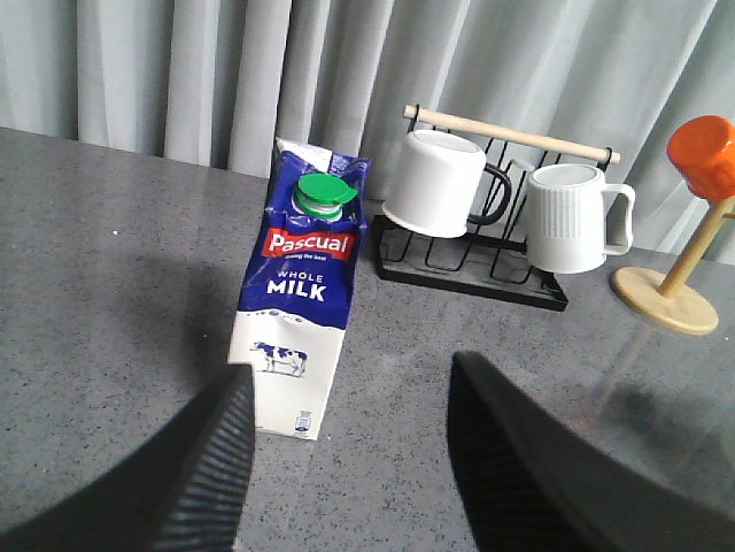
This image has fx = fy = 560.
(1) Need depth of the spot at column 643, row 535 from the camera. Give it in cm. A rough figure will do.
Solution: 6 centimeters
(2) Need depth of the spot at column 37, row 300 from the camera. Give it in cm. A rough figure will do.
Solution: 47 centimeters
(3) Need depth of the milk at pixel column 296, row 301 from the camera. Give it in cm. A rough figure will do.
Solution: 36 centimeters
